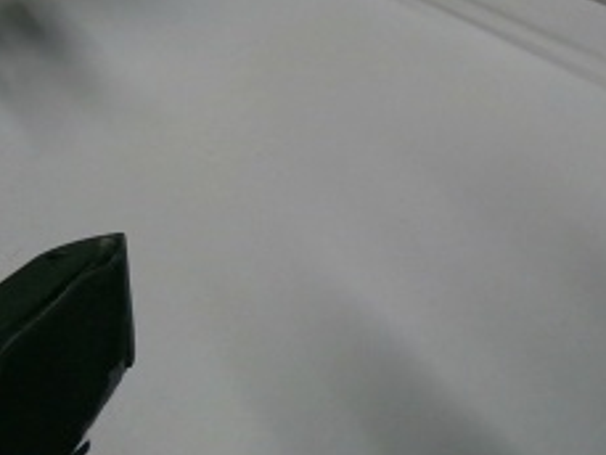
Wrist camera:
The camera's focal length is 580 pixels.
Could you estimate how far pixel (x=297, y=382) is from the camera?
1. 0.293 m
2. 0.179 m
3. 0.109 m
2.
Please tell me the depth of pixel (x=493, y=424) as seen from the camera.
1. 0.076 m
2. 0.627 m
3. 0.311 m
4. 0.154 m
4.
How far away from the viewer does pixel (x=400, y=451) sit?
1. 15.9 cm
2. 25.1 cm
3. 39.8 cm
1.
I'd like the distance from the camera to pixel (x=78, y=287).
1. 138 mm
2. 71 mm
2.
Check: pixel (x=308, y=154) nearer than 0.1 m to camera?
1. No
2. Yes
1.
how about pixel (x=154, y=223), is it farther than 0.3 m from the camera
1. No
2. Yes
1.
